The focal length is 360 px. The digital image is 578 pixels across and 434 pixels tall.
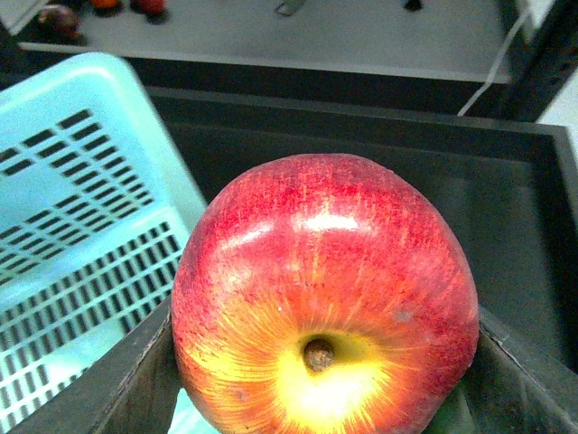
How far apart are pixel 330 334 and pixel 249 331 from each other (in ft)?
0.053

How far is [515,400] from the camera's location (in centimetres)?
6.9

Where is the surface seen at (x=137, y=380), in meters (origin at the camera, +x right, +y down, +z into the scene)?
(-0.028, 0.029, 0.066)

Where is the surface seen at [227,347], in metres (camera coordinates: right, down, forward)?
(-0.012, 0.024, 0.068)

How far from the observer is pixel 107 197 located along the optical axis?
35.2cm

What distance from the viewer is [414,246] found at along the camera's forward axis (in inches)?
2.61

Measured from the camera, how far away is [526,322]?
1.652ft

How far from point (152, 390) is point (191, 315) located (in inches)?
0.67

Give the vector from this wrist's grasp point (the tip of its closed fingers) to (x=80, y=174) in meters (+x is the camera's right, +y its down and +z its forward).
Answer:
(-0.187, -0.063, 0.206)

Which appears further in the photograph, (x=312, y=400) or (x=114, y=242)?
(x=114, y=242)

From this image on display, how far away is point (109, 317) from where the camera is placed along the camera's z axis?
371 millimetres

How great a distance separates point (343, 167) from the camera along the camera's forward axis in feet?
0.244

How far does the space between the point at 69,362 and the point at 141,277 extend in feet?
0.345

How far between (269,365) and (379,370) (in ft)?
0.073

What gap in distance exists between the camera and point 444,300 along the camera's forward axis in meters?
0.068

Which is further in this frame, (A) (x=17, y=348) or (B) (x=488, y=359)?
(A) (x=17, y=348)

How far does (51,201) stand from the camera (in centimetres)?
31.8

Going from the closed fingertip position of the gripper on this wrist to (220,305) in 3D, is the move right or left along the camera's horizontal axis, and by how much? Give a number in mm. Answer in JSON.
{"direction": "left", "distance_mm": 21}

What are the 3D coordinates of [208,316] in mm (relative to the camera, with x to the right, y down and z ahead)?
(-15, 18, 68)

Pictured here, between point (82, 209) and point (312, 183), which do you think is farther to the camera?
point (82, 209)

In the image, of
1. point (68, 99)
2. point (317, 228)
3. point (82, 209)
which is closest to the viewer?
point (317, 228)

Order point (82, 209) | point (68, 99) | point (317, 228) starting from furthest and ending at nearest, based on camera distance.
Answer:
point (82, 209)
point (68, 99)
point (317, 228)

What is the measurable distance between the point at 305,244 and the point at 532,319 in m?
0.574

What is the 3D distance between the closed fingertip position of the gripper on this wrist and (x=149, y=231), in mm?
345

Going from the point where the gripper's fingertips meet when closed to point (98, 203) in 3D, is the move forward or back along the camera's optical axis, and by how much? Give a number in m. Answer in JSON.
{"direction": "forward", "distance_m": 0.255}

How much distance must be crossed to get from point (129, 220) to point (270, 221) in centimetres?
37.6

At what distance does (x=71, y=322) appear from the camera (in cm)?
37.5
